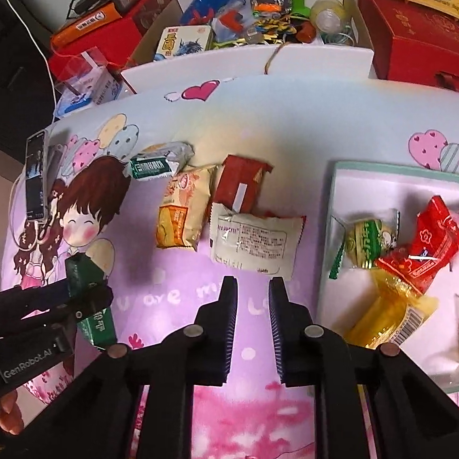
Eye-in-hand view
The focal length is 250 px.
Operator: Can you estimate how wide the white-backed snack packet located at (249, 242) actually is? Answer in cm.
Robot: 5.0cm
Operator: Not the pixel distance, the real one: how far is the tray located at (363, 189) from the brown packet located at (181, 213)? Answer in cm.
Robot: 19.0cm
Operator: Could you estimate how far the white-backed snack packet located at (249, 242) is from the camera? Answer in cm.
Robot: 22.7cm
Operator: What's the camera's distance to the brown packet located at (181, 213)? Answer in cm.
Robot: 24.1cm
